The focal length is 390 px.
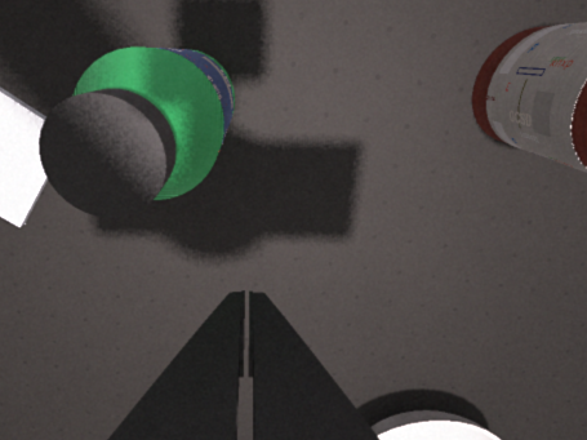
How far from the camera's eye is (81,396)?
11.16 inches

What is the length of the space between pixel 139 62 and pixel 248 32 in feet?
0.344

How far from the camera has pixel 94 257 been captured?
0.787 ft

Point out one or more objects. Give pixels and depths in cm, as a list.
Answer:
- bottle [130,136]: 8.7 cm

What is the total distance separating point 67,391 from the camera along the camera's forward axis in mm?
280

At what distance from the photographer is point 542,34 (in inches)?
7.57

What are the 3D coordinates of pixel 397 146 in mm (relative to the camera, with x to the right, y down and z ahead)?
(57, -41, 231)

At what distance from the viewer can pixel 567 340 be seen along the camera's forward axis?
297 mm

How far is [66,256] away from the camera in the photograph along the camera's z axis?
23.8 cm

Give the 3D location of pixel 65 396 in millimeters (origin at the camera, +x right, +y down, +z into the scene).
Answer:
(-176, 136, 282)

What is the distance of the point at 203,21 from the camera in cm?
19.6

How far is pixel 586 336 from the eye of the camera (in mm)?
297
